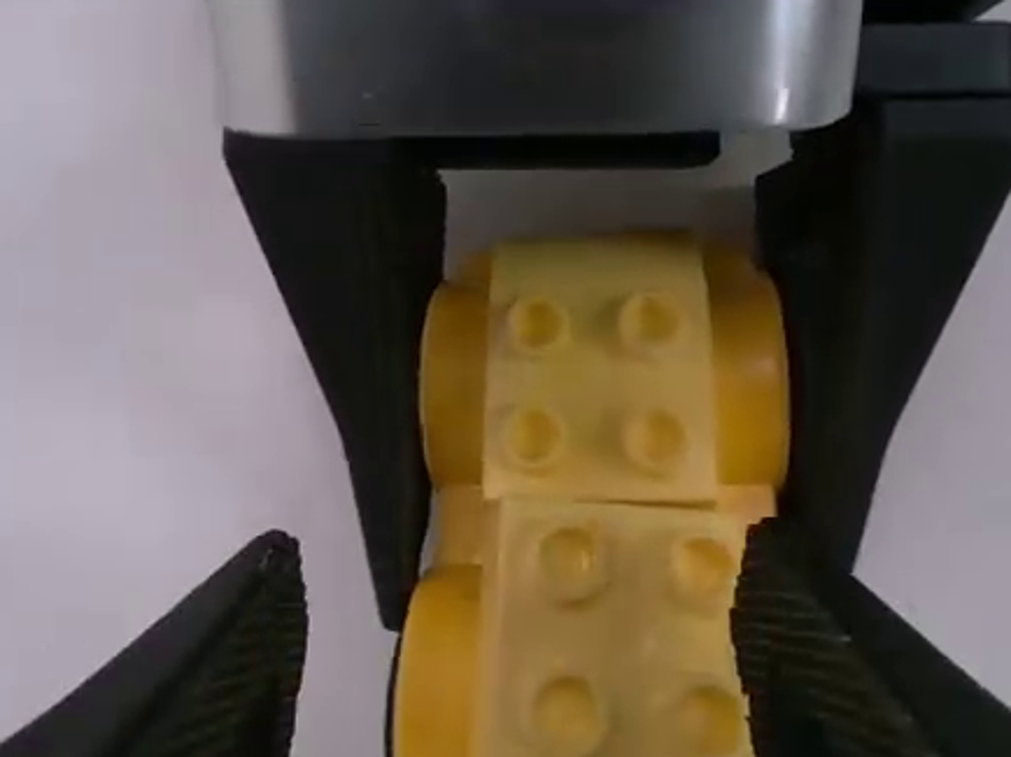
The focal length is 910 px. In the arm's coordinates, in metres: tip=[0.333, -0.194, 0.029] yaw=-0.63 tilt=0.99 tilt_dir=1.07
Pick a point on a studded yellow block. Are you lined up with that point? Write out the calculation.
Studded yellow block: at (609, 692)
Spot straight below the gripper: (560, 609)
Offset right in the image ≈ 0.006 m
Offset up in the image ≈ -0.009 m
Image right, in the arm's axes = (cos(yaw), sin(yaw)) = (cos(-0.63), sin(-0.63)) = (0.808, -0.589)
Image up, in the arm's axes = (-sin(yaw), cos(yaw)) = (0.589, 0.808)
Move = offset right × image right + offset up × image up = 0.006 × (0.808, -0.589) + (-0.009) × (0.589, 0.808) = (0.000, -0.011) m
New position = tip + move = (0.333, -0.194) + (0.000, -0.011) = (0.333, -0.205) m
Length of the move = √(0.000² + (-0.011)²) = 0.011 m
Lined up (within 0.02 m)? 0.011 < 0.02, so yes
